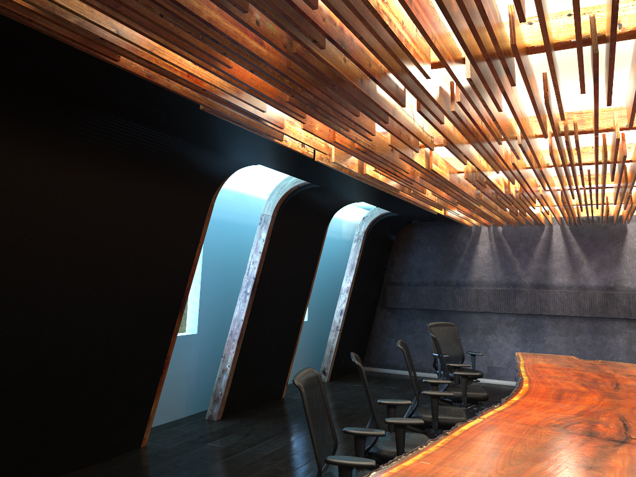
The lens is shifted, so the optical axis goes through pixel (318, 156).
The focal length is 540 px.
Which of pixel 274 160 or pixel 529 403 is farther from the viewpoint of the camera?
pixel 274 160

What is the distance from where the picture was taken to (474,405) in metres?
6.46

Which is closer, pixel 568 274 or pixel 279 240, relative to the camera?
pixel 279 240

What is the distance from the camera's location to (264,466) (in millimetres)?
5426

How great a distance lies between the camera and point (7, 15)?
236 centimetres

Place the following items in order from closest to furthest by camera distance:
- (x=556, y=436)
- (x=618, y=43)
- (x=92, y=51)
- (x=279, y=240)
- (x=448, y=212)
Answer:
(x=92, y=51), (x=556, y=436), (x=618, y=43), (x=279, y=240), (x=448, y=212)

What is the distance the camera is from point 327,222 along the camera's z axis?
28.6ft

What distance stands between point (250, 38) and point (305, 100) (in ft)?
2.83

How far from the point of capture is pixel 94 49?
2.68m

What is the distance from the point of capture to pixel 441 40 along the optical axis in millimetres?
2692

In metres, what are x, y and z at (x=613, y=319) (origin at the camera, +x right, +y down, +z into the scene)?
(5.19, 2.86, 9.56)

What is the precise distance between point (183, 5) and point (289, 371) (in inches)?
297

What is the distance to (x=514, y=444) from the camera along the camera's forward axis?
3.52m

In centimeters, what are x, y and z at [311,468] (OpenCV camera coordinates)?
(-6, 309, 539)

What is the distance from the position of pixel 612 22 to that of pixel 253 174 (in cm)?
730

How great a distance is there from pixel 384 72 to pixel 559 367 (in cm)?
554

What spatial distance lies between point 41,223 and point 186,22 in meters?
2.83

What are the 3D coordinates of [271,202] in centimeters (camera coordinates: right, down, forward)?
(-63, 62, 740)

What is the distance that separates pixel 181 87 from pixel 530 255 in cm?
888

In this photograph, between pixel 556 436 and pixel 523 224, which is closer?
pixel 556 436

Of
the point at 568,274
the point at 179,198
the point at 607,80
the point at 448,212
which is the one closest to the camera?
the point at 607,80

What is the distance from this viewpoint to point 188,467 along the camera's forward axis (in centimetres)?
532

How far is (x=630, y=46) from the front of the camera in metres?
4.03
